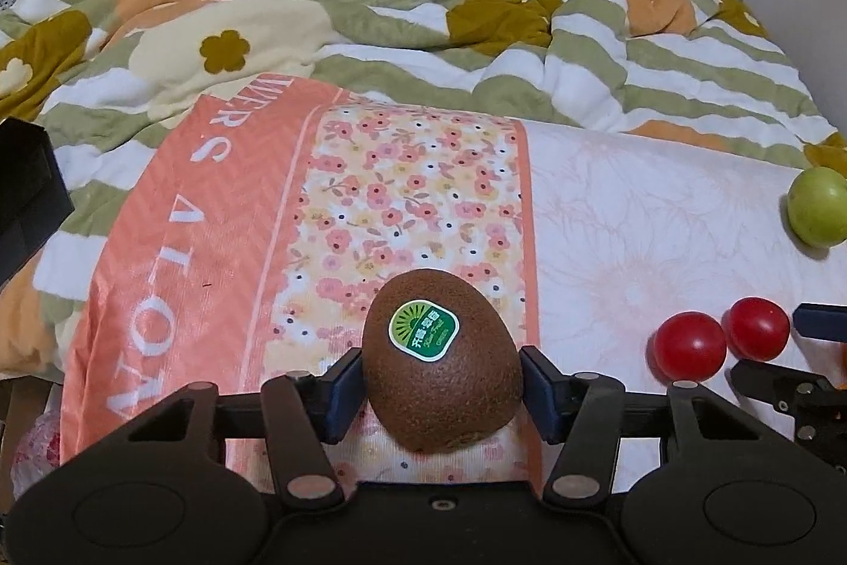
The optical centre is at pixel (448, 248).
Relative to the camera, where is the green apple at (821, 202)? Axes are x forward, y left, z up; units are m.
(0.200, -0.228, 0.033)

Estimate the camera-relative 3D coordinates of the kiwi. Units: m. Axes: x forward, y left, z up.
(0.131, 0.002, -0.030)

